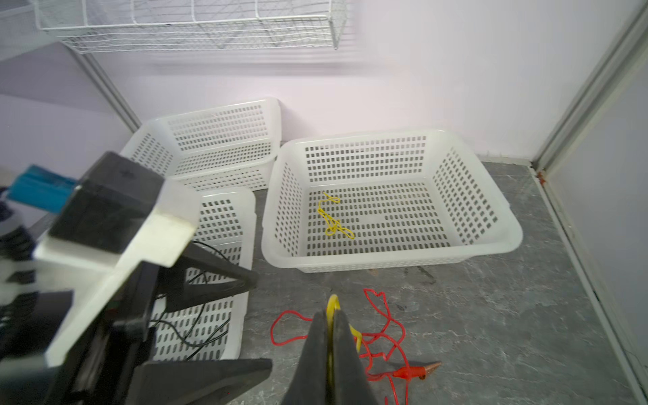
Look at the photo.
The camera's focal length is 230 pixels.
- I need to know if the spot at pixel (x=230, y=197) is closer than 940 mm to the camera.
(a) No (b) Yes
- (b)
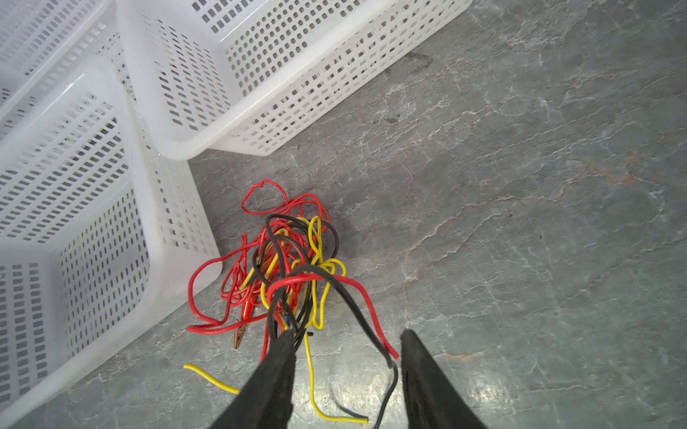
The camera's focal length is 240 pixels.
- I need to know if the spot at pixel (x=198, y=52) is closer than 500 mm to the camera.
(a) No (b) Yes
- (b)
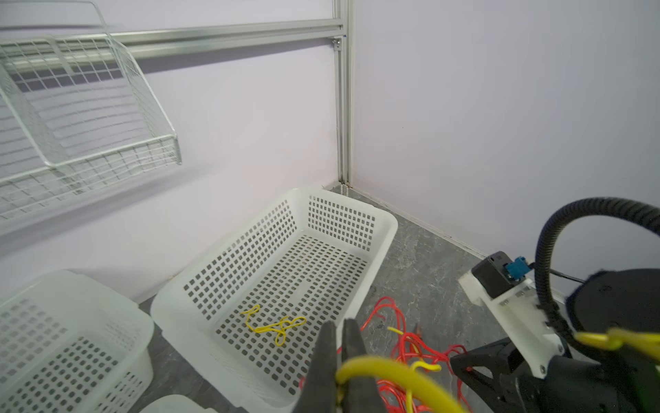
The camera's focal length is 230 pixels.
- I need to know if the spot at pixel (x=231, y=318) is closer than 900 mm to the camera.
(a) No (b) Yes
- (b)
